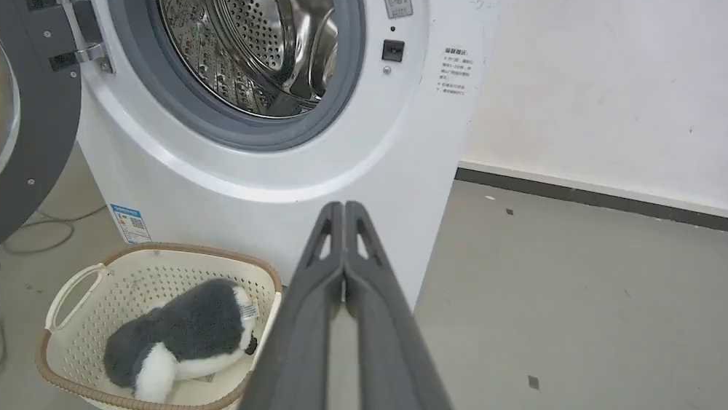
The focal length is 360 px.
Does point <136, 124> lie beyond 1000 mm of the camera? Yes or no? no
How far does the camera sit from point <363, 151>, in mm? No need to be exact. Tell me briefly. Maybe 475 mm.
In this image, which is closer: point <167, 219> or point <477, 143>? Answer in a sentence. Pretty sure it's point <167, 219>.
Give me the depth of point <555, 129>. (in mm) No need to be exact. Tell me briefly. Looks like 901 mm.
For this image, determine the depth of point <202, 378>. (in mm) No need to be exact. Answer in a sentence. That's 535 mm.
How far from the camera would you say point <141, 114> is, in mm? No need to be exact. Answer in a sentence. It's roughly 522 mm from the lens.
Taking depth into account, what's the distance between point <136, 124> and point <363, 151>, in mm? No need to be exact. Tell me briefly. Estimated: 370 mm.
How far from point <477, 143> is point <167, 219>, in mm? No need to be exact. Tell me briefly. Roughly 766 mm in a straight line.
